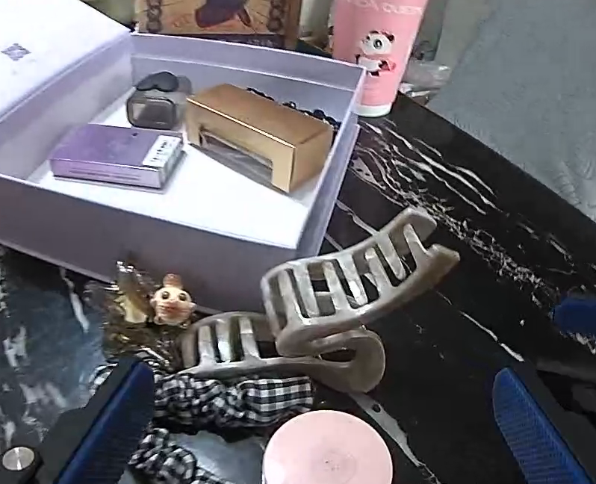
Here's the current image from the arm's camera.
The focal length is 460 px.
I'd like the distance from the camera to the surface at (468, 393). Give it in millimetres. It's roughly 207 mm from the lens.
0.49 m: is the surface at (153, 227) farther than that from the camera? Nope
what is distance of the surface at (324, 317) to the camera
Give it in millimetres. 169 mm.
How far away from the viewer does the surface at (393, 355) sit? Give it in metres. Close to 0.222 m.
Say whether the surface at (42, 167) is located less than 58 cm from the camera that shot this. Yep
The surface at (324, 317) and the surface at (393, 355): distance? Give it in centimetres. About 7.1 cm.
